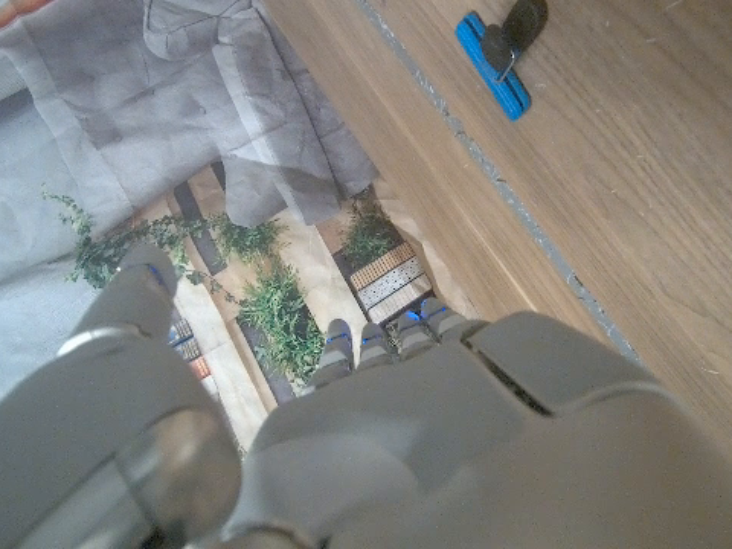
The spot at pixel (654, 368) lies at roughly 29.5 centimetres from the camera.
The camera's distance to the spot at pixel (462, 38) comes out to 25.7 centimetres.
Measured in 3D, the distance from the spot at pixel (215, 388) to the spot at pixel (8, 77) is 65.8 centimetres.
Looking at the spot at pixel (215, 388) and the spot at pixel (8, 77), the one further back is the spot at pixel (8, 77).
